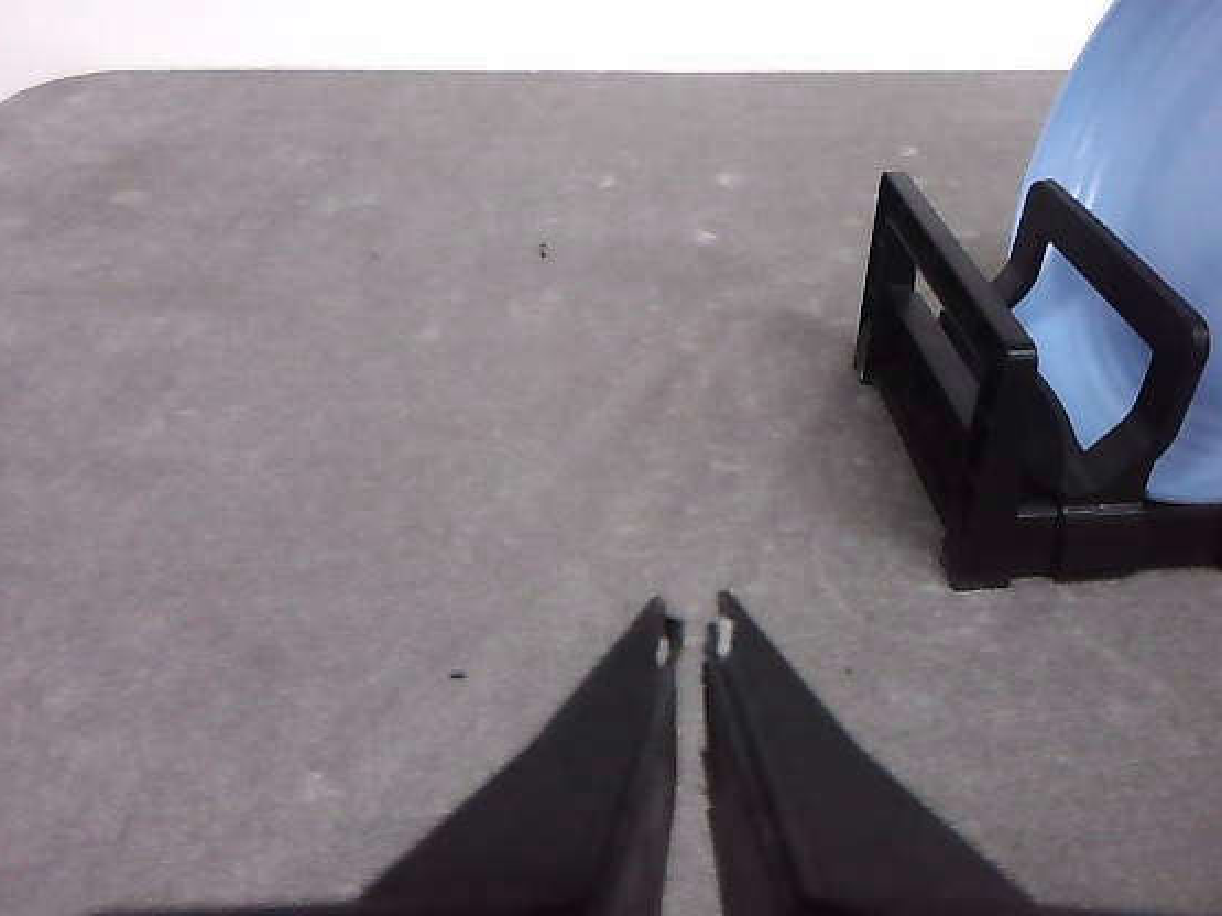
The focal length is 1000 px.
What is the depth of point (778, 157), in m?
0.56
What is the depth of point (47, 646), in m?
0.26
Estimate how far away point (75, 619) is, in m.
0.27
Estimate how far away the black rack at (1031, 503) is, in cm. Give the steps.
Physical span ≈ 10.6 cm
Edges: (1097, 220), (1121, 574)
Span in pixels = √((1121 − 1097)² + (574 − 220)²) = 355 px
Distance from the camera = focal length × physical span ÷ span in pixels = 1000 × 10.6 ÷ 355 = 29.9 cm
